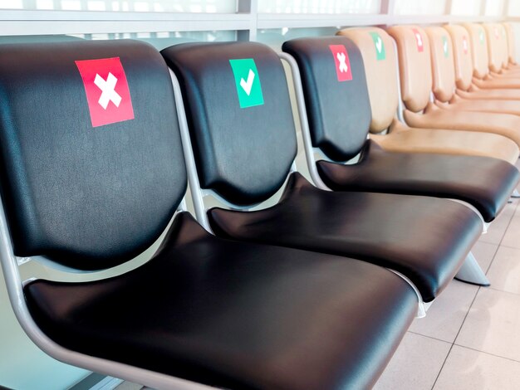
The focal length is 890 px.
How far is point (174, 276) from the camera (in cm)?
158.3
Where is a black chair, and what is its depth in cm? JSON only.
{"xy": [303, 209], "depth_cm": 193.6}
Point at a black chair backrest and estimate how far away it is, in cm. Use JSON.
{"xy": [236, 117], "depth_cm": 186.2}
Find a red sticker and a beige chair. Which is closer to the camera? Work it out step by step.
Red sticker: at (106, 90), depth ≈ 159.0 cm
Beige chair: at (390, 100), depth ≈ 267.9 cm
Depths: 159.0 < 267.9
Answer: red sticker
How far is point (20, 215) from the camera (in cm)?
146.1
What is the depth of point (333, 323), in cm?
141.8
